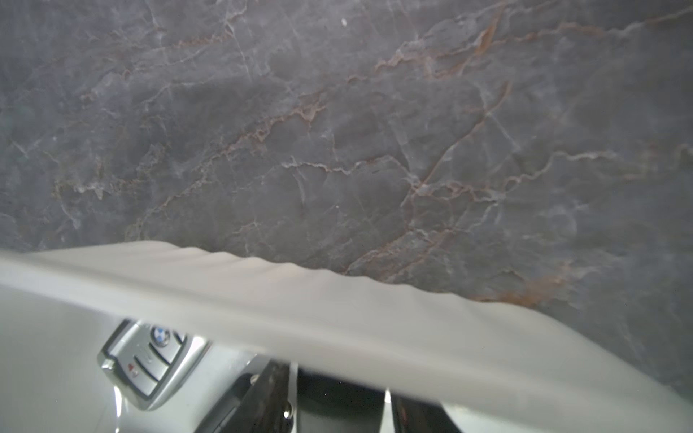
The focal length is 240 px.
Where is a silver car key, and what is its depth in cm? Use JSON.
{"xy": [148, 358], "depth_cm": 11.4}
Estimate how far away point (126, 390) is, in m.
0.119
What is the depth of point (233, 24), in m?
0.108
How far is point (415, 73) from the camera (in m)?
0.093
